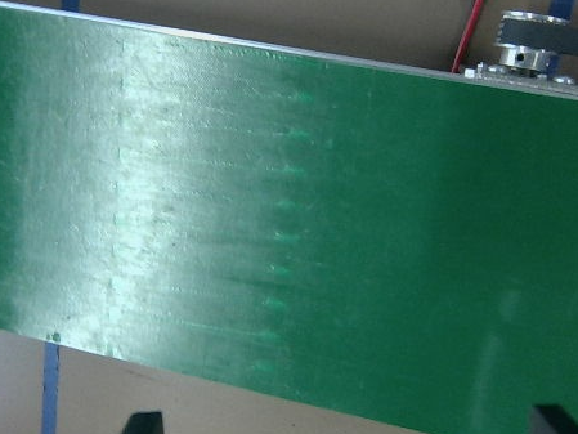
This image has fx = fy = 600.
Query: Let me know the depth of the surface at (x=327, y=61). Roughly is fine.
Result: About 9 in
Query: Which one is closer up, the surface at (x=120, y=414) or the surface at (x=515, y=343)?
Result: The surface at (x=515, y=343)
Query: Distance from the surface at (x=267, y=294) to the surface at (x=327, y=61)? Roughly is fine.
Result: About 4 in
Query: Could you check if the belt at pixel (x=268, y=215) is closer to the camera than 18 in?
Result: Yes
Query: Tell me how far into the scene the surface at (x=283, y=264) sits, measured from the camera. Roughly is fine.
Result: About 10 in
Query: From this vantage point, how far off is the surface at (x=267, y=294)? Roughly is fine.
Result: About 10 in
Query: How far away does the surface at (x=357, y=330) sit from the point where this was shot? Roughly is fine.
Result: About 10 in
